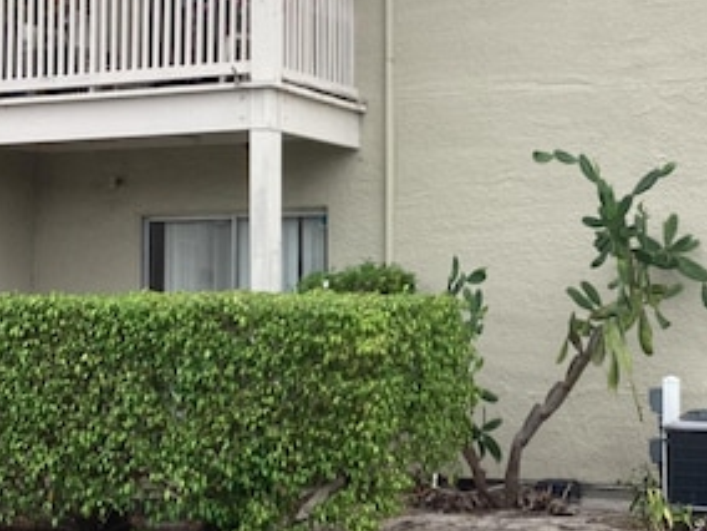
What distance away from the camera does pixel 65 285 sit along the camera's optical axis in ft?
38.2

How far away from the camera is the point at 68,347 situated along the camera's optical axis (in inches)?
308

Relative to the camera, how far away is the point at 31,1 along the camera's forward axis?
10257 mm

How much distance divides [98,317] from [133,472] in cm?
93

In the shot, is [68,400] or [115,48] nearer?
[68,400]

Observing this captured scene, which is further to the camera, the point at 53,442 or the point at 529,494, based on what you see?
the point at 529,494

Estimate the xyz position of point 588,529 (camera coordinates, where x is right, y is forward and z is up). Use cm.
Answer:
(154, 847, -173)

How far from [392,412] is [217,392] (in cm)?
99

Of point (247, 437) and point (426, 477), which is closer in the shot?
point (247, 437)

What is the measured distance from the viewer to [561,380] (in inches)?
377

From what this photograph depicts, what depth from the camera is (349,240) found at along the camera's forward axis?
10451 millimetres

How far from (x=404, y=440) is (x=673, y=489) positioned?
2.07 metres

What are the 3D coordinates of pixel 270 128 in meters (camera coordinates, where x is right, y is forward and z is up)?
(-0.59, 9.23, 0.97)

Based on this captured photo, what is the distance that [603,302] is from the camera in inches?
375

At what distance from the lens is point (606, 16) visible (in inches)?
376

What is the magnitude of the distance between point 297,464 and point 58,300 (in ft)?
6.12

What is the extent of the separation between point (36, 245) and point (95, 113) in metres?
2.32

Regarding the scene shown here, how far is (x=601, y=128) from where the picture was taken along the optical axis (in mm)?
9572

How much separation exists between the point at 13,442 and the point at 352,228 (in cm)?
350

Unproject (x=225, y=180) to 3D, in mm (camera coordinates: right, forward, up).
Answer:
(-1057, 10855, 706)

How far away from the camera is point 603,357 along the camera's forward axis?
9001 mm
